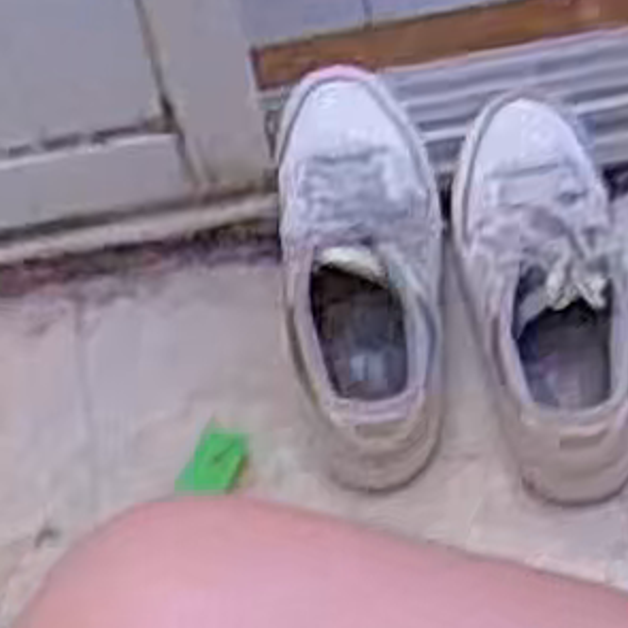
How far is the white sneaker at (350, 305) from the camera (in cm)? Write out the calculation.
Edges: (356, 67), (371, 492)
Physical span across the line of sight: about 25.0 cm
Apparent span = sqrt((371 - 356)^2 + (492 - 67)^2) = 425 px
Focal length: about 1620 px
Depth = focal length * physical span / apparent span = 1620 * 25.0 / 425 = 95.3 cm
